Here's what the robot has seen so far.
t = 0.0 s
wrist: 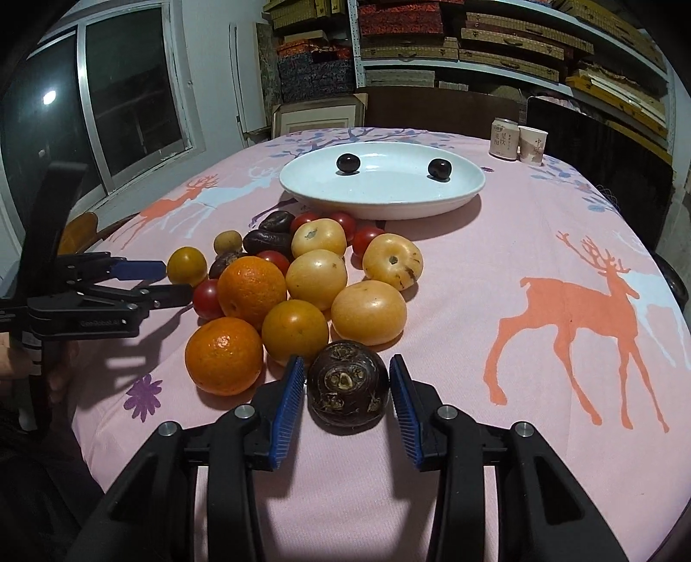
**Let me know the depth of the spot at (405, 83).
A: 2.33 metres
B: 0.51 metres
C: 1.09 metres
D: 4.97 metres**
C

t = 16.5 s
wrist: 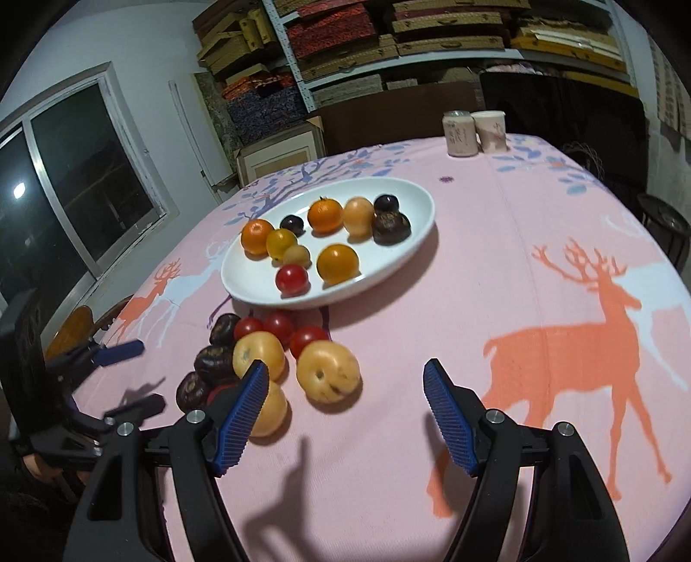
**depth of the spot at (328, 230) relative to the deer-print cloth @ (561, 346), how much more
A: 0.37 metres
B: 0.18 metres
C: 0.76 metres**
B

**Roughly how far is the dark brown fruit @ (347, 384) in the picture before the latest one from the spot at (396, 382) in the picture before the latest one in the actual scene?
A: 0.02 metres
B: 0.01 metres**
A

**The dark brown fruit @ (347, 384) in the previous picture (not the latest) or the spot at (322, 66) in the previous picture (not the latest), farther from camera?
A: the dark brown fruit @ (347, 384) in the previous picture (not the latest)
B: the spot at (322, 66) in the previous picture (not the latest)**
B

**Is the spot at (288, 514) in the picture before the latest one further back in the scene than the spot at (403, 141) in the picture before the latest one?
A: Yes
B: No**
B

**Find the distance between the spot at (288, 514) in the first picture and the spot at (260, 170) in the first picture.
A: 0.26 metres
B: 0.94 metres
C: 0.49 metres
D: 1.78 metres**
C

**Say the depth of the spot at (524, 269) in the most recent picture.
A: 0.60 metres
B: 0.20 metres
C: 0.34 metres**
B

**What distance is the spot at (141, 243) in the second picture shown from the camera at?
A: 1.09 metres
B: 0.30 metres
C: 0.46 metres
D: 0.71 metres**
A

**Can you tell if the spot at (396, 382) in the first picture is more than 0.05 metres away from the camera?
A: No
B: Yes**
B

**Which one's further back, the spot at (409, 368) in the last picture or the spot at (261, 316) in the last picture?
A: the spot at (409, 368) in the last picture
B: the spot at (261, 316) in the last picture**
B

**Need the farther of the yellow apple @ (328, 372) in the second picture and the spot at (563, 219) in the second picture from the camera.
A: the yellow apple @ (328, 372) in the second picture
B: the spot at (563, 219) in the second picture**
B

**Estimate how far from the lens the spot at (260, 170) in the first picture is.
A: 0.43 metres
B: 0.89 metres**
A

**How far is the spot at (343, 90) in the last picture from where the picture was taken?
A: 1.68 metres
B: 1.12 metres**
B

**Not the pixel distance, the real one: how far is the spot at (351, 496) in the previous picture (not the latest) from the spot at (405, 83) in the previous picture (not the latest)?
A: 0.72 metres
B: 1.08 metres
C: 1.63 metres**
C

